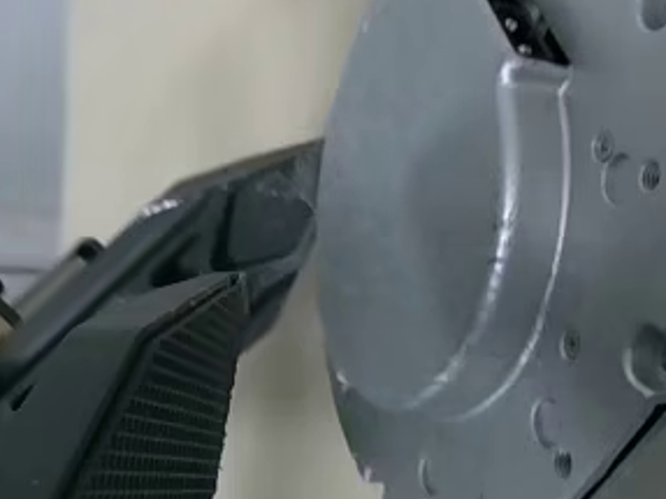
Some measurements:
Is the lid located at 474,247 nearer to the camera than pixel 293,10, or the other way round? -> The lid located at 474,247.
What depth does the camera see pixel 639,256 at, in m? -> 0.083 m.
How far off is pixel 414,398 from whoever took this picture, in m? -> 0.110 m.
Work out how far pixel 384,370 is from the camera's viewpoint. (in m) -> 0.119 m.
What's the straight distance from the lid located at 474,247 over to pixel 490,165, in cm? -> 0.9 cm.
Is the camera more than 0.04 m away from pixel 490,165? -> Yes.
